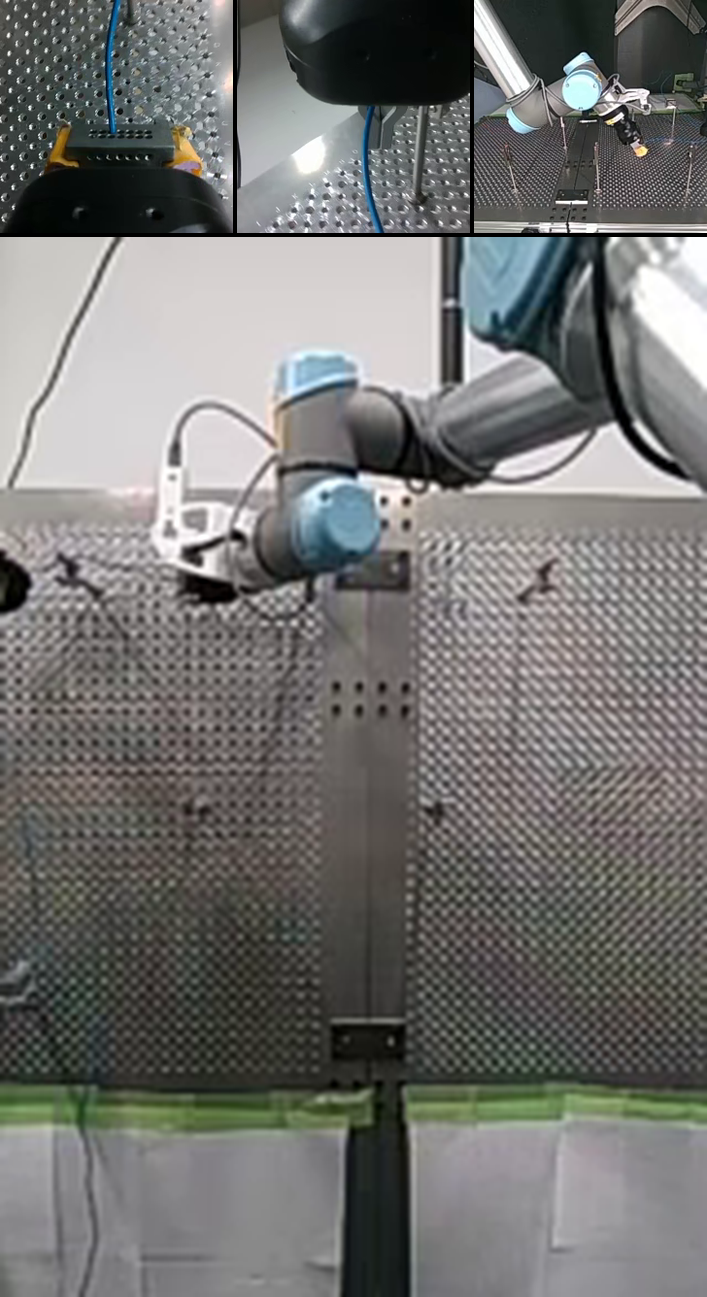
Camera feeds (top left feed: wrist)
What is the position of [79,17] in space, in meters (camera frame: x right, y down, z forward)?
(-0.039, -0.105, 0.310)

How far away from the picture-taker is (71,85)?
30.6 cm

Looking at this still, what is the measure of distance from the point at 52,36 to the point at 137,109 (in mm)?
118

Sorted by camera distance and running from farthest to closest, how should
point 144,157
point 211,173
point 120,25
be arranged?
point 120,25, point 211,173, point 144,157

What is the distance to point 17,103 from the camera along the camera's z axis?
304mm

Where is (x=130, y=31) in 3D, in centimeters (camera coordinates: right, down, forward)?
(1.5, -8.9, 30.5)

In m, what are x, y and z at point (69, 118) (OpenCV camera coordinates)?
(-0.048, 0.003, 0.298)

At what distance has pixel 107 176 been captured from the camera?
8.3 cm

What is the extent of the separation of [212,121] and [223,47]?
0.076 metres

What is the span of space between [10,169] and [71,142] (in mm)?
209

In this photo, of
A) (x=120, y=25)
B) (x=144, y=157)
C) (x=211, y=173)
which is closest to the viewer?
(x=144, y=157)

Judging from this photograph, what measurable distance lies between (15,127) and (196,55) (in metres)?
0.199

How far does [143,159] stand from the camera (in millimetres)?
113

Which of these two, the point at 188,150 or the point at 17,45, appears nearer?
the point at 188,150

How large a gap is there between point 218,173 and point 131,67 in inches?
5.35

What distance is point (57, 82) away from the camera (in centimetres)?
30.3

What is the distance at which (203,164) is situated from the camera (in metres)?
0.288

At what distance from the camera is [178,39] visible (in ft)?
0.988

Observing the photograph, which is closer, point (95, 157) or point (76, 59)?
point (95, 157)

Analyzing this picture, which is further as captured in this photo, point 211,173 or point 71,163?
point 211,173

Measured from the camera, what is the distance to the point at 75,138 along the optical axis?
11.6 cm

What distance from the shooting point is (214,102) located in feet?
0.949

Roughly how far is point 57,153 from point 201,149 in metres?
0.201
